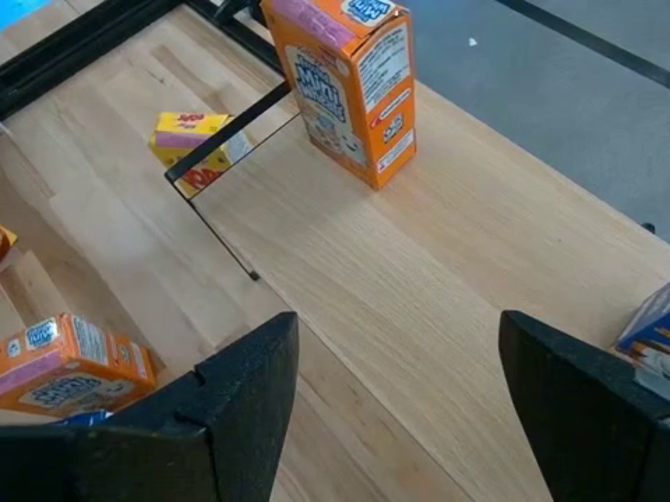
Q: What distance is the surface at (409, 187) from the camera at?
(1) 20.7 centimeters (2) 49.3 centimeters (3) 31.9 centimeters
A: 3
Q: Which is closer: the orange cereal box at pixel (339, 89), the surface at (242, 45)?
(1) the orange cereal box at pixel (339, 89) (2) the surface at (242, 45)
A: 1
Q: Is the surface at (78, 403) or is the surface at (485, 27) the farther one from the camera?
(1) the surface at (78, 403) (2) the surface at (485, 27)
A: 2
Q: which one is more distant the surface at (316, 324) or the surface at (165, 123)
(1) the surface at (316, 324) (2) the surface at (165, 123)
A: 2
Q: What's the depth to the surface at (381, 385)?
(1) 105.1 centimeters (2) 52.7 centimeters (3) 26.4 centimeters
A: 3
Q: Tell me the distance between the surface at (381, 385) and the orange cereal box at pixel (339, 89).
(1) 25.7 centimeters (2) 17.0 centimeters (3) 7.4 centimeters (4) 11.2 centimeters
A: 2
